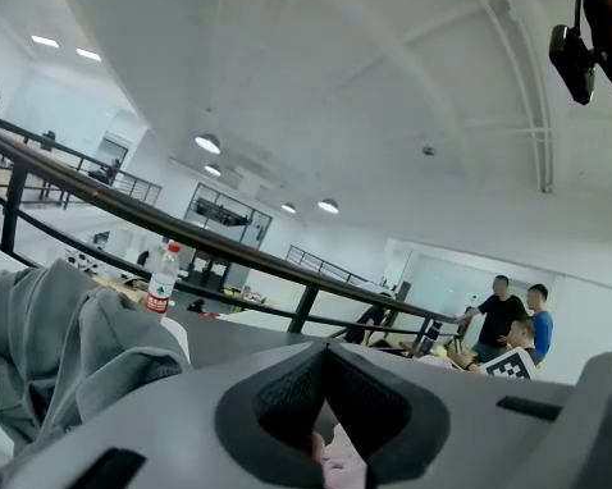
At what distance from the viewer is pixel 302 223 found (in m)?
6.63

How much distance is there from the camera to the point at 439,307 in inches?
165.10

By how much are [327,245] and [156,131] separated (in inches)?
225.12

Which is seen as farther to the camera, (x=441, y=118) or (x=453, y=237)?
(x=453, y=237)

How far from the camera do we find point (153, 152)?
4.78m

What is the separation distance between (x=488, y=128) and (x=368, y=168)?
2.60 m

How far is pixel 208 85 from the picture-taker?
3096mm

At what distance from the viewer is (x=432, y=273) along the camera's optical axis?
181.43 inches

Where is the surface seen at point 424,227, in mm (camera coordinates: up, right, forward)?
(384, 2532, 3719)

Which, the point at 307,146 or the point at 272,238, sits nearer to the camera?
the point at 307,146

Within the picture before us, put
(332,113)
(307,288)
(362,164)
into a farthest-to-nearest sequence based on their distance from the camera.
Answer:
1. (362,164)
2. (332,113)
3. (307,288)

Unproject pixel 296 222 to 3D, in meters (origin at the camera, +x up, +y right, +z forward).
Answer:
(0.766, -0.331, 6.596)

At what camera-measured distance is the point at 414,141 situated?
2.91m

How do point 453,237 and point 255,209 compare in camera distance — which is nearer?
point 453,237

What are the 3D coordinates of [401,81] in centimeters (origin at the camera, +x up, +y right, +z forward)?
(226.1, 125.2, 201.1)

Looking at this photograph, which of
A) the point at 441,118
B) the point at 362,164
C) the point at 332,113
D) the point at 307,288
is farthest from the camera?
the point at 362,164

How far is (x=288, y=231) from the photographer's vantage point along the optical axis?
6592mm

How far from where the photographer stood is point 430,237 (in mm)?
3576

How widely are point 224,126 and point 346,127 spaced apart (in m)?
3.13

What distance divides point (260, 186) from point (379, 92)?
469.5 centimetres

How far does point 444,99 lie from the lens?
74.59 inches

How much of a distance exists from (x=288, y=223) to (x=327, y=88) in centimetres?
442.5

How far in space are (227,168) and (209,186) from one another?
82.9 centimetres
